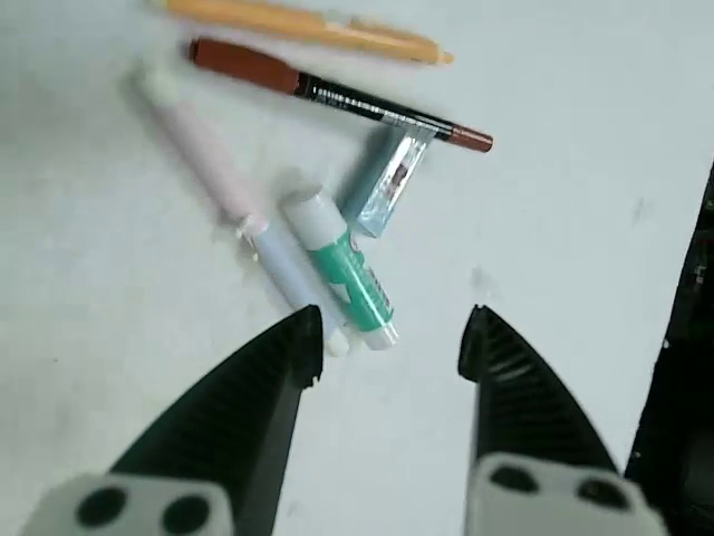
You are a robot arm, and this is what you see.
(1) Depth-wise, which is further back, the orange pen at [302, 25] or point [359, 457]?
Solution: point [359, 457]
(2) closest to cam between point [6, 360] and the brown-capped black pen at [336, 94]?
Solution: point [6, 360]
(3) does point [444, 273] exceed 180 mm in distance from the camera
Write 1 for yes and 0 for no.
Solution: 1
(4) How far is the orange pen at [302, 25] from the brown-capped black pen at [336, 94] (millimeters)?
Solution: 32
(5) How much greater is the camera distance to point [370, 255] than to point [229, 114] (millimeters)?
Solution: 42
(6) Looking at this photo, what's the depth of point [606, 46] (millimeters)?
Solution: 373
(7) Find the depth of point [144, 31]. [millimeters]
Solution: 200
